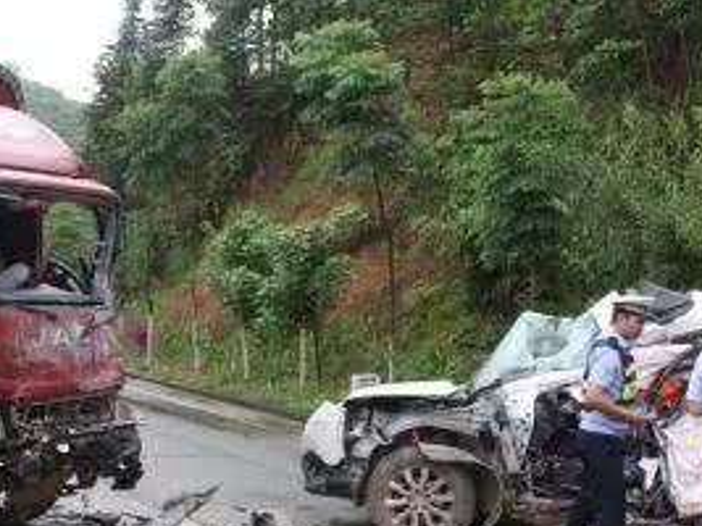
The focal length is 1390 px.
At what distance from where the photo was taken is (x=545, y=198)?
1771cm

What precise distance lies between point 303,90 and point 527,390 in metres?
13.2

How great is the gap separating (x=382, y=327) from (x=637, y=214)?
10.8 m

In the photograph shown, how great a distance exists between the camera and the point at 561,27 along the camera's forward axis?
80.8 ft

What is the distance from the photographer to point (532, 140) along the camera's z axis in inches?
700

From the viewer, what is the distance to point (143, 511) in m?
10.5

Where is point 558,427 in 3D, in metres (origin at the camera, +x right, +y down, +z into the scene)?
(1.35, 1.07, 9.10)

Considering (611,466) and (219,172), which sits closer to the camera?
(611,466)

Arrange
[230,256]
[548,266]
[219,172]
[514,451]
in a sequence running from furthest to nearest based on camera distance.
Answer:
1. [219,172]
2. [230,256]
3. [548,266]
4. [514,451]

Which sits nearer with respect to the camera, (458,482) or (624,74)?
(458,482)

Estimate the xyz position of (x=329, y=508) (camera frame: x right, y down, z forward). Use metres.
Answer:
(-0.17, 1.95, 10.94)

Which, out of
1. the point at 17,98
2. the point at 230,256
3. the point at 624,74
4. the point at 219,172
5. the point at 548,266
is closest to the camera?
the point at 17,98

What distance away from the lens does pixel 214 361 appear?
33.8 m

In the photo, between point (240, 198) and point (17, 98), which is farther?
point (240, 198)

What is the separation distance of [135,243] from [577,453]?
34.5 metres

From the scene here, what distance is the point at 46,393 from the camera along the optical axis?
8.44m

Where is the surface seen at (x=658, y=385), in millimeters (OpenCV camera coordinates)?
(1930, 773, 8861)

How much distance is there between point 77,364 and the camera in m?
8.79

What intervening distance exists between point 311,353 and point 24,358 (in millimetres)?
19488

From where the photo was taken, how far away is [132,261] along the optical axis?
4185 centimetres

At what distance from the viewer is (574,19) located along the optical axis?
76.7ft

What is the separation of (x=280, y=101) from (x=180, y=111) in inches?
155

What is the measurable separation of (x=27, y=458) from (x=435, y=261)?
1843cm
